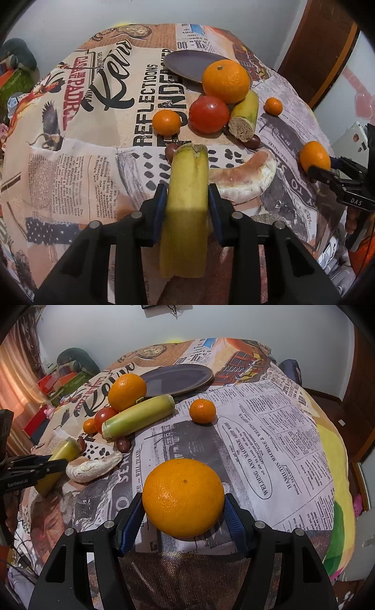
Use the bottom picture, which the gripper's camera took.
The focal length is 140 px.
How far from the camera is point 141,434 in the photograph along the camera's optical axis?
19.9 cm

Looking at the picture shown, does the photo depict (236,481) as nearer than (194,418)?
Yes

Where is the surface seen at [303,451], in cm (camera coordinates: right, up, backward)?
(14.9, 1.1, -13.4)

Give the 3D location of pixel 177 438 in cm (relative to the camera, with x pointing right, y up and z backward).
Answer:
(-0.7, 2.8, -18.3)

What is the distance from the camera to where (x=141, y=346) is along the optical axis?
3.362ft

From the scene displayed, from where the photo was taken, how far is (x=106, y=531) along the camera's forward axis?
6.5cm

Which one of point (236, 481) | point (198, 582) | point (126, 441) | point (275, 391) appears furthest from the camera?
point (275, 391)

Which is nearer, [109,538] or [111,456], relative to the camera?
[109,538]

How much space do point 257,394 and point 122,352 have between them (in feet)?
4.899

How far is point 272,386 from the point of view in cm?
22.0

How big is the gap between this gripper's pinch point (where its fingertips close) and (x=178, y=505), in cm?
4.2

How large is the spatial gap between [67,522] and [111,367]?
60.8cm

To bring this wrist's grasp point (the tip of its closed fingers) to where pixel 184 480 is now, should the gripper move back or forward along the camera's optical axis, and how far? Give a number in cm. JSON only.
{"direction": "back", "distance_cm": 3.3}

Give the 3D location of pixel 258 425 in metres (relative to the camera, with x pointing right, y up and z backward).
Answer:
(0.101, 0.046, -0.172)

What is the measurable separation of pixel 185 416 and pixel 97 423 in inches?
5.61

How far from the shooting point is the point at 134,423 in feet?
0.613

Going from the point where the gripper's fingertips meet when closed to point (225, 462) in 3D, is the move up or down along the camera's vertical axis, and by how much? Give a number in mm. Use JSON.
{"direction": "up", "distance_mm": 34}

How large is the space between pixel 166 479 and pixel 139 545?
0.068 m

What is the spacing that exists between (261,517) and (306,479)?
6.9cm

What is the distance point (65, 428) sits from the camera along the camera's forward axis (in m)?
0.263

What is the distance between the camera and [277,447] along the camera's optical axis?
0.146 m

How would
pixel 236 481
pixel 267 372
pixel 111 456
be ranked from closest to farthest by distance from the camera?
pixel 236 481 < pixel 111 456 < pixel 267 372

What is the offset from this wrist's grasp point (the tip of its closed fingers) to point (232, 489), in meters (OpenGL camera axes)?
(0.046, 0.009, -0.003)

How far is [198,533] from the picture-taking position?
91 millimetres

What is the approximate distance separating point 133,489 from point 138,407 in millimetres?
114

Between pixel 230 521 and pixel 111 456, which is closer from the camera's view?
pixel 230 521

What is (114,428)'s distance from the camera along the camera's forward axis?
174 millimetres
